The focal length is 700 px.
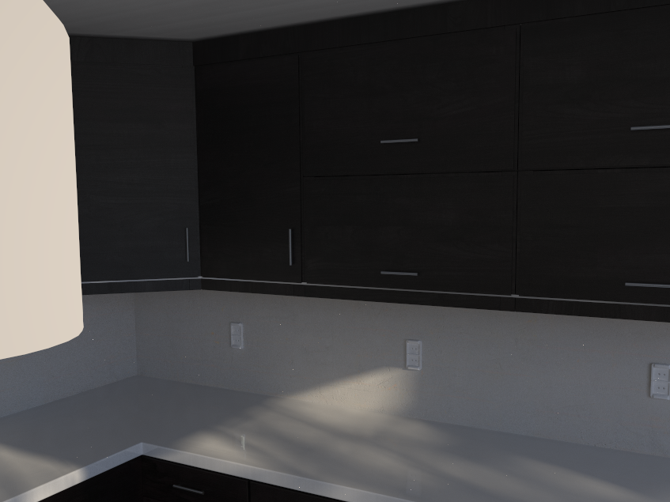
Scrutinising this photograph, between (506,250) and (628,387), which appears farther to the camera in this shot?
(628,387)

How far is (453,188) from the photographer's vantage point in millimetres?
2122

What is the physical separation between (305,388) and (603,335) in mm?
1165

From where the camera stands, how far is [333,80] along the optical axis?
90.1 inches

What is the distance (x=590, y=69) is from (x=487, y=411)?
1198 mm

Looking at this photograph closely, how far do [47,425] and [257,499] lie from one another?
3.00 feet

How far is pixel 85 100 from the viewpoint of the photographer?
2459mm

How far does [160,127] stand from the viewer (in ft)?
8.32

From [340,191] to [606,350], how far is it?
100 centimetres

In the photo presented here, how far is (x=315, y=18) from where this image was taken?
90.1 inches

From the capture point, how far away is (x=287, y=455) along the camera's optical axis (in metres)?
2.23

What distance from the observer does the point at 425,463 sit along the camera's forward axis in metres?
2.16

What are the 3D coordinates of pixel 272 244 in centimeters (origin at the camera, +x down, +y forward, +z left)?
(-2, 245, 22)

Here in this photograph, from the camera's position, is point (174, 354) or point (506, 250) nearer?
point (506, 250)

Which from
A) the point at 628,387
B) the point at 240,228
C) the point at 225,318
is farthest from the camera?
the point at 225,318

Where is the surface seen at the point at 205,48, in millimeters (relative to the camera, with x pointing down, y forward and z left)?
(-724, 2526, 464)

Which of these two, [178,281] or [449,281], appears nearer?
[449,281]

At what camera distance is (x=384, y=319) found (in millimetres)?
2633

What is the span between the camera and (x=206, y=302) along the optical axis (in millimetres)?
3035

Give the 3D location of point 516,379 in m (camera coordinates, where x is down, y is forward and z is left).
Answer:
(0.44, 2.41, -0.62)

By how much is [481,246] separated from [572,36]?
2.05 ft

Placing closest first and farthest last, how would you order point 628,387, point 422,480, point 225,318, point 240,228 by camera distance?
point 422,480
point 628,387
point 240,228
point 225,318

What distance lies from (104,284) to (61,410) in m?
0.59
